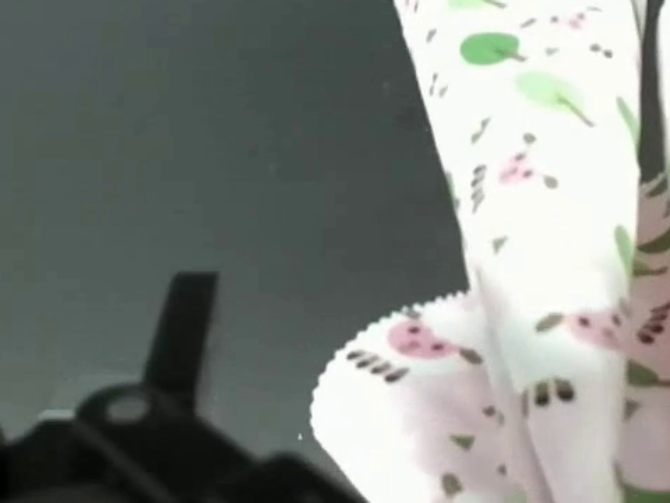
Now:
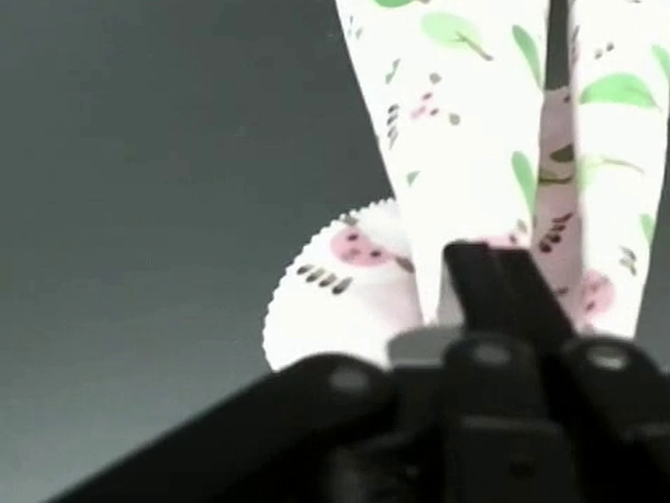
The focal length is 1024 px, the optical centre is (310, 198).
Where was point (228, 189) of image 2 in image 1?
[247, 232]
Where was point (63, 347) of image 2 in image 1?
[33, 376]
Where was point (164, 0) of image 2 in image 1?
[222, 20]
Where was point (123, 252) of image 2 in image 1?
[121, 282]
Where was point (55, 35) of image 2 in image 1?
[98, 38]
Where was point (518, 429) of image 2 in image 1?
on the gripper
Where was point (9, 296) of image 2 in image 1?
out of view
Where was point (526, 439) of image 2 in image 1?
on the gripper
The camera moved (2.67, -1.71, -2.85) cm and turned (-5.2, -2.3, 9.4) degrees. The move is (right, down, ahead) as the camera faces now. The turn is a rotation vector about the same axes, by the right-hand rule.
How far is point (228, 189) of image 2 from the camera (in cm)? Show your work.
Match in image 1: (247, 232)
Lens distortion: small
With the camera's turn undone = (247, 232) rotated by (5.2, 2.3, -9.4) degrees = (287, 146)
Shift in x = 287 - 228 = 59 px
Pixels from centre = 287 - 310 = -23 px
Depth = (focal length × move right - pixels from centre × move ahead) / shift = (1024 × 2.67 - (-23) × (-2.85)) / 59 = (2734.08 - 65.55) / 59 = 2668.53 / 59 = 45.2 cm
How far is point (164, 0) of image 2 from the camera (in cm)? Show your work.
Match in image 1: (222, 20)
Lens distortion: small
With the camera's turn undone = (222, 20) rotated by (5.2, 2.3, -9.4) degrees = (226, -63)
Shift in y = -63 - 0 = -63 px
Pixels from centre = -63 - 198 = -261 px
Depth = (focal length × move down - pixels from centre × move ahead) / shift = (1024 × (-1.71) - (-261) × (-2.85)) / (-63) = (-1751.04 - 743.85) / (-63) = -2494.89 / (-63) = 39.6 cm
